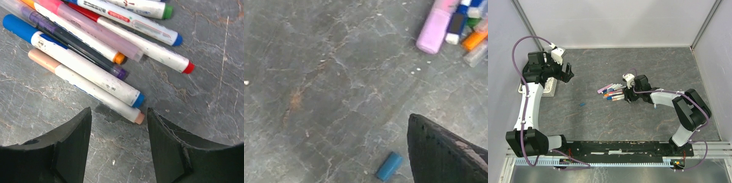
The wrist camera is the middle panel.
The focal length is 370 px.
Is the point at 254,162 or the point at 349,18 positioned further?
the point at 349,18

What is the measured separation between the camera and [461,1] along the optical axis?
1.309 feet

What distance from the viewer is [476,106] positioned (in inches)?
16.11

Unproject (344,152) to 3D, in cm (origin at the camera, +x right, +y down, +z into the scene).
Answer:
(-2.4, 6.4, 38.5)

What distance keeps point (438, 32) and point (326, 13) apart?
0.118 metres

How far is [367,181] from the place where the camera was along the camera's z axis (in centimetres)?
38.6

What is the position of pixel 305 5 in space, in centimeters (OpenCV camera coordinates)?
(-6.7, -9.4, 39.2)

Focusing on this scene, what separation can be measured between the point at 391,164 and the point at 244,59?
0.189 meters

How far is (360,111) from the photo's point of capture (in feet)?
1.284

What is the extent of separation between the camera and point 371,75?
396 mm

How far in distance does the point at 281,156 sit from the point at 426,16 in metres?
0.216

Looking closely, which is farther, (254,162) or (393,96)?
(393,96)

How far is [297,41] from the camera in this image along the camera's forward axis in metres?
0.387

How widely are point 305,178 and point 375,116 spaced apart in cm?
9.8

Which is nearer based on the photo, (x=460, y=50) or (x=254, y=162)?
(x=254, y=162)

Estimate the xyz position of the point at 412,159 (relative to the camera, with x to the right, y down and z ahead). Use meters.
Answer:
(0.017, 0.026, 0.149)

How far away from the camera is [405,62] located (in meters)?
0.402

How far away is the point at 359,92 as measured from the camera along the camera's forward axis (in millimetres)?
393

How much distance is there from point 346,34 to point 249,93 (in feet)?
0.402

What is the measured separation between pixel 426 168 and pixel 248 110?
283 millimetres

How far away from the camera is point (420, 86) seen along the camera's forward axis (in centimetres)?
40.3
